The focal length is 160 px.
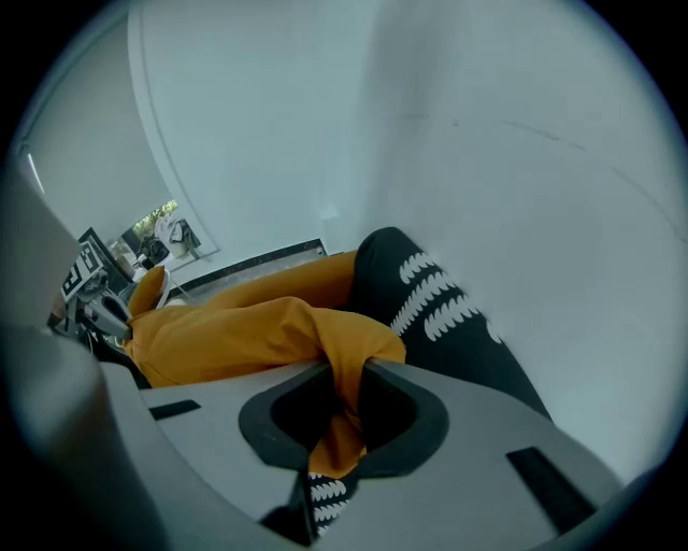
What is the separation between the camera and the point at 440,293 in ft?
0.961

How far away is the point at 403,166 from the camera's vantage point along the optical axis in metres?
0.306

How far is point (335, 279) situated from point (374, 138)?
42.8cm

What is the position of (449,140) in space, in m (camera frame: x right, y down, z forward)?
(0.165, -0.216, 0.186)

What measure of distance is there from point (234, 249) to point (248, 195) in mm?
494

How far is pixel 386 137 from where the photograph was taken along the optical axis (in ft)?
1.020

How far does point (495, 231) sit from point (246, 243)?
1518 millimetres

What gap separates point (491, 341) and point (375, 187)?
1.535 feet

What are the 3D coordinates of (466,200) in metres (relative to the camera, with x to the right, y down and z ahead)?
(0.191, -0.121, 0.210)

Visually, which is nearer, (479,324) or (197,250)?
(479,324)

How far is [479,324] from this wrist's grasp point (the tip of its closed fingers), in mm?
275

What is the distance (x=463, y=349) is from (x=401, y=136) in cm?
43.7

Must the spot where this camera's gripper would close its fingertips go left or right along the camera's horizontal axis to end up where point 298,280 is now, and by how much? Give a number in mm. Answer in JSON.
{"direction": "left", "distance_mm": 145}

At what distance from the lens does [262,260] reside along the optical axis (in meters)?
1.389

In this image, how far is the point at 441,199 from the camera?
25.5cm

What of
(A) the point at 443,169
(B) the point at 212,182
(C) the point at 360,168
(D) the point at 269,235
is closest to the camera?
(A) the point at 443,169

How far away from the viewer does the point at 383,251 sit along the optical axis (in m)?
0.427

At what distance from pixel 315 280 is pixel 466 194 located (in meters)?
0.443

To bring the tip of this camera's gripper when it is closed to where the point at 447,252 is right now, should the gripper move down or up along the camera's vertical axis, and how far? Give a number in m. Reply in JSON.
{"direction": "up", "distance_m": 0.100}

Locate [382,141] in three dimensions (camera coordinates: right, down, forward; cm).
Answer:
(9.0, -33.7, 33.1)

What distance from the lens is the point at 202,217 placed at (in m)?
0.925

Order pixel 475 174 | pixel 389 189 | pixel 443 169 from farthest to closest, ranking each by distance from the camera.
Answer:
pixel 389 189 > pixel 443 169 > pixel 475 174

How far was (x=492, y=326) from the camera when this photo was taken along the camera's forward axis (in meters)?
0.219

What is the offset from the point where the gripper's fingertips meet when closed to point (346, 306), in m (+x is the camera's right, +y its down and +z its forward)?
(0.009, 0.062, 0.516)

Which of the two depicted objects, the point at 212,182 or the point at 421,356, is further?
the point at 212,182

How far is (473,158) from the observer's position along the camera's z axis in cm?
16.7

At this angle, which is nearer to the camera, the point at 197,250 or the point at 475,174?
the point at 475,174
